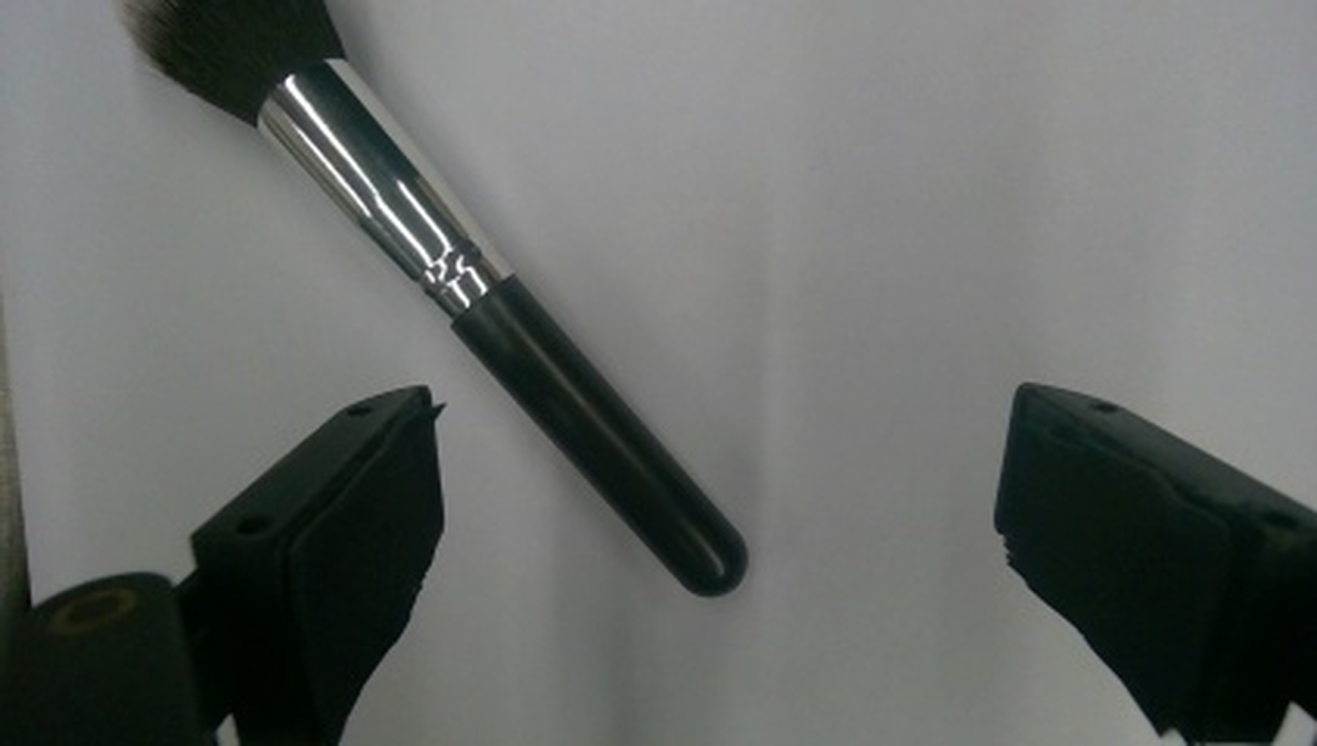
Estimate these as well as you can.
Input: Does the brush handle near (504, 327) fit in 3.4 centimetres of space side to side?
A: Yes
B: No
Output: A: Yes
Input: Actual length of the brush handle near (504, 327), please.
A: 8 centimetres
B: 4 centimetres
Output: A: 8 centimetres
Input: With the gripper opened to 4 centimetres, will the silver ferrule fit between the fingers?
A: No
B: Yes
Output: B: Yes
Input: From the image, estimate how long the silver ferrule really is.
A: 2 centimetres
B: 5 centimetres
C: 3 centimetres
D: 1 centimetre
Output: B: 5 centimetres
